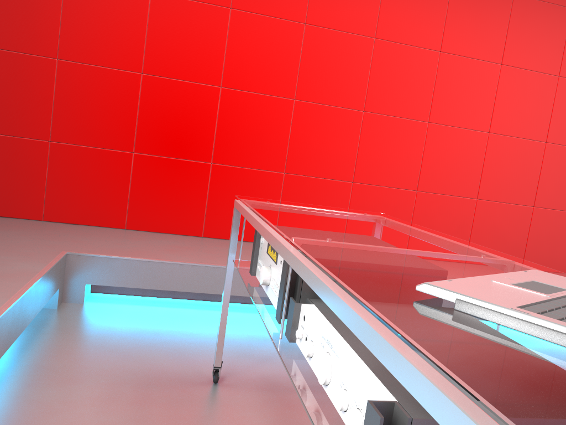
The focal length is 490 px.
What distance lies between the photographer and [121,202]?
10.4ft

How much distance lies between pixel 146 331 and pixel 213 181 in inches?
52.1

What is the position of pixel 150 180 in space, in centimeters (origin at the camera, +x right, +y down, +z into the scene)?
(-86, -21, 318)

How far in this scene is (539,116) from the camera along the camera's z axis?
12.2ft

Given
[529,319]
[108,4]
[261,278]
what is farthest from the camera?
[108,4]

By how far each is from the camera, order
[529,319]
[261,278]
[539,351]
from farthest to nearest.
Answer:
[261,278] > [529,319] > [539,351]

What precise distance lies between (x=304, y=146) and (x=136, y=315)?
5.31 ft

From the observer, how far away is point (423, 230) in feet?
4.59

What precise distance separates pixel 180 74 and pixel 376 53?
1341mm

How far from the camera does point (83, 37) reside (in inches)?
118

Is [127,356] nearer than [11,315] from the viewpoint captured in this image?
No

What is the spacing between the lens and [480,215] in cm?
372

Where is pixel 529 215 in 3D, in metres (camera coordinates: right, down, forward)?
(1.91, 0.02, 3.81)

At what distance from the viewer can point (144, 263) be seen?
2455mm

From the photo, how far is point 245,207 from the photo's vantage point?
4.91 ft

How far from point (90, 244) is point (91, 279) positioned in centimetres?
26

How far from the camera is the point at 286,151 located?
11.0 feet

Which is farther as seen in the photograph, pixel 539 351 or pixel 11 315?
pixel 11 315

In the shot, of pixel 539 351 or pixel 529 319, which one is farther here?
pixel 529 319

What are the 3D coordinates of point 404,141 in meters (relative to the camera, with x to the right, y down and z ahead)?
(0.87, -0.51, 3.52)

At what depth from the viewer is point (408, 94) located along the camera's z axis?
3.48m

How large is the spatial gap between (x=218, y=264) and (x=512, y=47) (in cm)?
271

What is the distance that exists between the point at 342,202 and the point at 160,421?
2254 mm
